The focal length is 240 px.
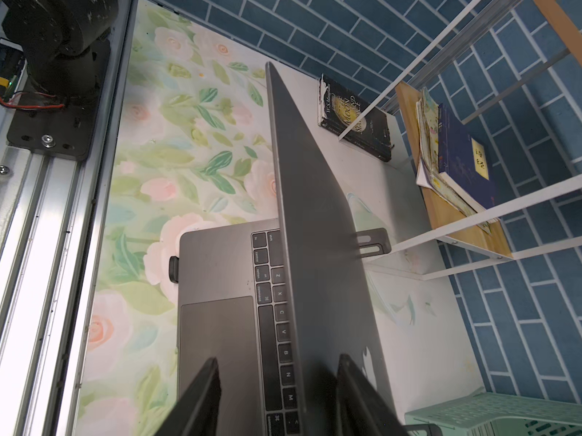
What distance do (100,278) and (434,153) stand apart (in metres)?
0.490

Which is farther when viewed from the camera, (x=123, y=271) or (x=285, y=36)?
(x=285, y=36)

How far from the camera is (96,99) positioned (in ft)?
1.015

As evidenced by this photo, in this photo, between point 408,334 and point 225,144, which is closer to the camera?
point 225,144

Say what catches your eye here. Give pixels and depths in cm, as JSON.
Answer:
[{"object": "laptop lid", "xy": [311, 226], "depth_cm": 13.2}, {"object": "keyboard", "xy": [273, 314], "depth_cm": 26.3}, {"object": "trackpad", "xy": [216, 332], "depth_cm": 26.0}]

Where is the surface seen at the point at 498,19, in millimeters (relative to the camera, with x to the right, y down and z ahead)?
(464, -419, 609)

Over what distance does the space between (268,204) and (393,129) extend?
55.9 cm

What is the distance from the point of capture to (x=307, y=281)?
103 millimetres

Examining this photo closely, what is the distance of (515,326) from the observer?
20.74 inches

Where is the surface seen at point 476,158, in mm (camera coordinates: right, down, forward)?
(335, -101, 482)

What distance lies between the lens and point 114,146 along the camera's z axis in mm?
314

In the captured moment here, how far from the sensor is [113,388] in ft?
0.743

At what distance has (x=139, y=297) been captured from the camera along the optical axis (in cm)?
26.6

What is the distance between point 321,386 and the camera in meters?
0.083

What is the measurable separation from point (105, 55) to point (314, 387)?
1.500 feet

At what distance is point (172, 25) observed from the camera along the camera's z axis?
456 millimetres

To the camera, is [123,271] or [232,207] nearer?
[123,271]

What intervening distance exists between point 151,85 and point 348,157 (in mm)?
431
